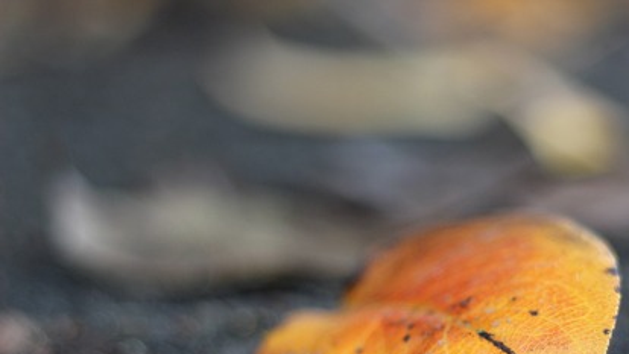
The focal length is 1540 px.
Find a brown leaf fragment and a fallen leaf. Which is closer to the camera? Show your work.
Brown leaf fragment: pixel (196, 234), depth ≈ 29.5 cm
Fallen leaf: pixel (421, 97), depth ≈ 40.7 cm
Depths: 29.5 < 40.7
Closer to the camera: brown leaf fragment
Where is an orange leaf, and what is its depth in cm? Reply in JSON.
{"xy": [456, 330], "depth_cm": 20.8}
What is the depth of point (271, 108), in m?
0.402
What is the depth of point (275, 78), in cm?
42.5
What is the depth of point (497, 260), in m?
0.218
